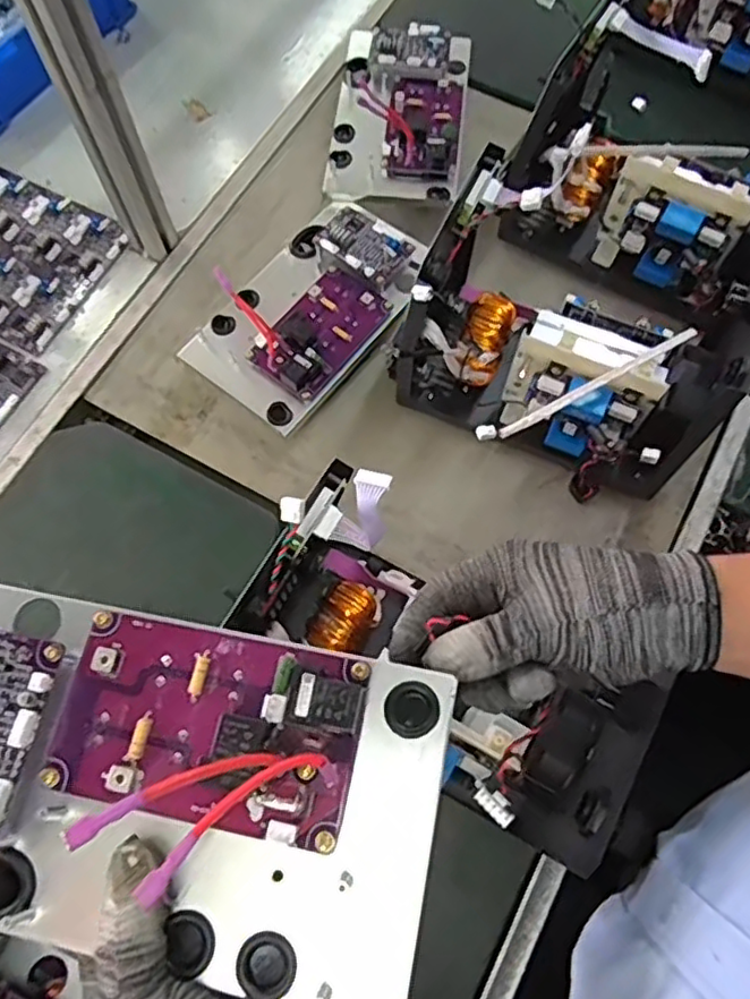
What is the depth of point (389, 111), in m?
0.774
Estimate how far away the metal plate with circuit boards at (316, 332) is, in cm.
70.9
